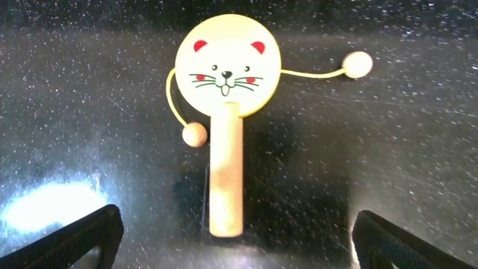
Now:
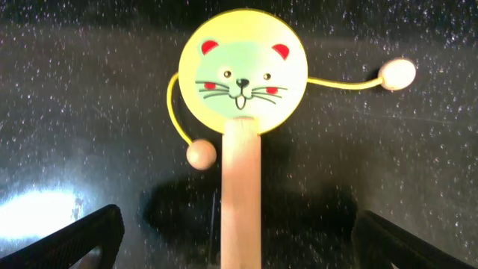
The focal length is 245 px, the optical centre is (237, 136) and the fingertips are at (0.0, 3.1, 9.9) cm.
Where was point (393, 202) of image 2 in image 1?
[357, 174]
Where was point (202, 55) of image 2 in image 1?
[194, 52]
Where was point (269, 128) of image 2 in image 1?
[249, 111]
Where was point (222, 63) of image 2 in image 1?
[210, 58]
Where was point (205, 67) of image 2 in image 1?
[197, 62]
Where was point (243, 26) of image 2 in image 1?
[228, 28]
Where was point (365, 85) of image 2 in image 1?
[331, 74]
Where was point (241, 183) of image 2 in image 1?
[226, 157]
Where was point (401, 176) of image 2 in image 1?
[364, 152]
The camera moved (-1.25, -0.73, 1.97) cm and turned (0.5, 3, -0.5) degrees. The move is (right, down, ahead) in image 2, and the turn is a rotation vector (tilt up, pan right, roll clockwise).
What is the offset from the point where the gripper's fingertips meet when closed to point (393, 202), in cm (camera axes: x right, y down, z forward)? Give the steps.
Same point in image 1: (357, 174)
Lens distortion: small
Corrected for the turn = (357, 174) rotated by (-0.5, -3, 0.5) degrees = (341, 176)
Parallax in x = 341 − 393 = -52 px
Pixels from centre = 341 − 237 = 104 px
Depth = (focal length × move right − pixels from centre × move ahead) ÷ parallax = (245 × (-1.25) − 104 × 1.97) ÷ (-52) = (-306.25 − 204.88) ÷ (-52) = -511.13 ÷ (-52) = 9.8 cm
Right of the camera = (x − centre x) × depth ÷ focal length = (393 − 237) × 9.8 ÷ 245 = 6.2 cm
Down from the camera = (y − centre y) × depth ÷ focal length = (202 − 136) × 9.8 ÷ 245 = 2.6 cm
Offset = (right, down, depth) − fingertips = (6.2, 2.6, 9.8) − (0.0, 3.1, 9.9) = (6.2, -0.5, -0.1) cm
Is that point where the fingertips would close? no
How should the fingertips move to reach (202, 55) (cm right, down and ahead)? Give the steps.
Same point in image 1: (194, 52)
Lens distortion: small
Corrected for the turn = (194, 52) rotated by (-0.5, -3, 0.5) degrees = (182, 53)
Parallax in x = 182 − 202 = -20 px
Pixels from centre = 182 − 237 = -55 px
Depth = (focal length × move right − pixels from centre × move ahead) ÷ parallax = (245 × (-1.25) − (-55) × 1.97) ÷ (-20) = (-306.25 − (-108.35)) ÷ (-20) = -197.9 ÷ (-20) = 9.9 cm
Right of the camera = (x − centre x) × depth ÷ focal length = (202 − 237) × 9.9 ÷ 245 = -1.4 cm
Down from the camera = (y − centre y) × depth ÷ focal length = (55 − 136) × 9.9 ÷ 245 = -3.3 cm
Offset = (right, down, depth) − fingertips = (-1.4, -3.3, 9.9) − (0.0, 3.1, 9.9) = (-1.4, -6.4, 0.0) cm
Is that point where the fingertips would close? no
